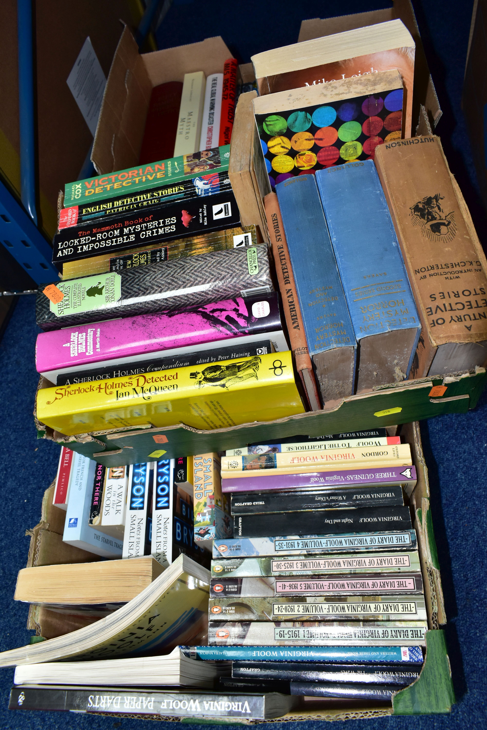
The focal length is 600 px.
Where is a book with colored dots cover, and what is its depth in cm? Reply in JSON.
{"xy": [328, 123], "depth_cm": 58.0}
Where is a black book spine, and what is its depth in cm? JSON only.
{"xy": [167, 364], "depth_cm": 55.4}
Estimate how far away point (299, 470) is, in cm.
59.5
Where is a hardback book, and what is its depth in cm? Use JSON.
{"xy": [155, 703], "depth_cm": 46.4}
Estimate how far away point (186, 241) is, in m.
0.608
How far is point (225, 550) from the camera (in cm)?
57.4
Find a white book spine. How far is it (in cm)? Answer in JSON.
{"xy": [162, 511], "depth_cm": 61.1}
